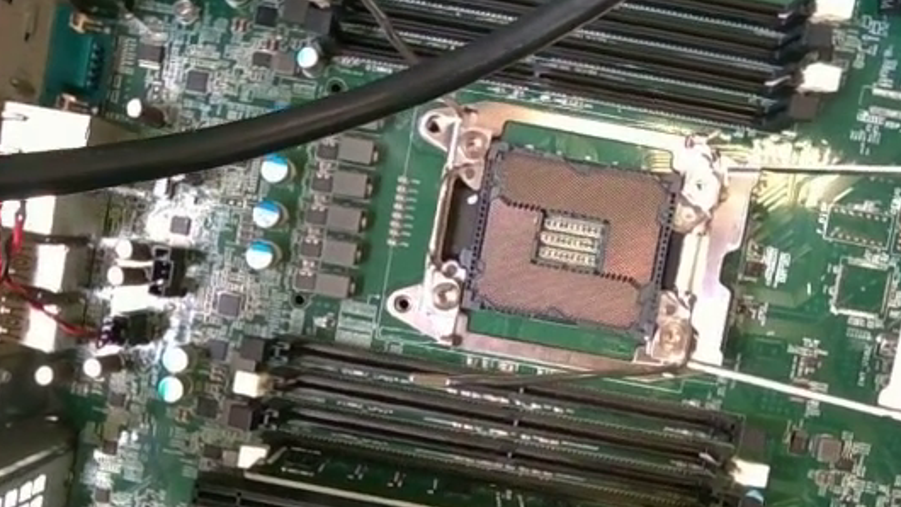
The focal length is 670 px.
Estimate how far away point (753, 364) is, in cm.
20.9
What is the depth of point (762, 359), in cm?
20.9
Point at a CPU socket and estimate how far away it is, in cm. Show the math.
Position in the image: (551, 239)
Edge pixels: (435, 217), (720, 267)
Apparent span = √((720 - 435)² + (267 - 217)²) = 289 px
True span ≈ 8.6 cm
Depth = focal length × true span / apparent span = 670 × 8.6 / 289 = 19.9 cm
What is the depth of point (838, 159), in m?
0.206
